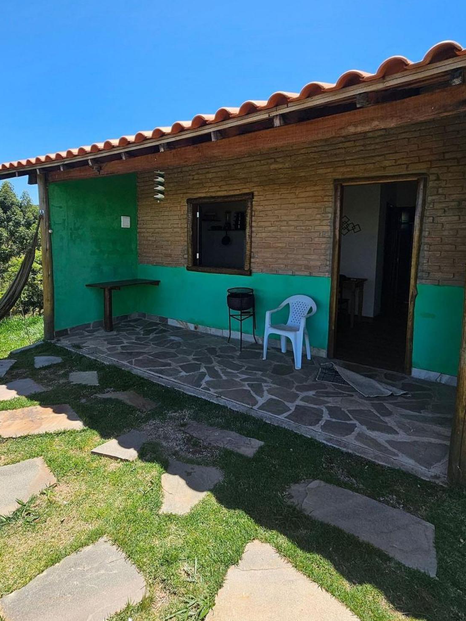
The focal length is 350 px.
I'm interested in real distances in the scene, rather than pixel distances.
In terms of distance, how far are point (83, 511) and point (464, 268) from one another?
4425 mm

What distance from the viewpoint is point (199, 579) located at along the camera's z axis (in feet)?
6.32

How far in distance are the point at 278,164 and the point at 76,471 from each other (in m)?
4.64

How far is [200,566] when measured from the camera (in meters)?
1.99

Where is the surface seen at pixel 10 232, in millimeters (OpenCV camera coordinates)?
(-17917, -6342, 26464)

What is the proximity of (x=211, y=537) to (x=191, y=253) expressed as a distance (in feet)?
16.3

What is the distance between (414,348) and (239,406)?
242 cm

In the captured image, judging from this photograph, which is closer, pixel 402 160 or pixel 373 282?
pixel 402 160

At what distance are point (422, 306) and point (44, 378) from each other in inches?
188

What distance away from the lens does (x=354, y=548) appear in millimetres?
2156

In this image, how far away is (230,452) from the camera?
2.98m

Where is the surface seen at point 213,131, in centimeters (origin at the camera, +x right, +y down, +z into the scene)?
(-19, -170, 315)

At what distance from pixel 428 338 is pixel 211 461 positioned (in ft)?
10.3

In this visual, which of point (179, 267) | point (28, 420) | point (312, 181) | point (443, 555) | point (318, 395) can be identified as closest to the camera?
point (443, 555)

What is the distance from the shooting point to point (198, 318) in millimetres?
6583

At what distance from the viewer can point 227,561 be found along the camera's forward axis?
204 centimetres

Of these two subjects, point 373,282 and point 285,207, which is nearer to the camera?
point 285,207

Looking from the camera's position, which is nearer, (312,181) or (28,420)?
(28,420)

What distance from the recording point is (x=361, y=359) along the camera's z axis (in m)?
5.23

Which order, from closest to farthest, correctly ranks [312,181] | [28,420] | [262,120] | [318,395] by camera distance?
[262,120]
[28,420]
[318,395]
[312,181]

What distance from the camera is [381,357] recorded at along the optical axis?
17.5 feet

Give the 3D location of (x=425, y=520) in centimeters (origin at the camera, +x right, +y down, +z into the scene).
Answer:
(118, 128, 240)

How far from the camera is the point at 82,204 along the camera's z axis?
6.04 meters
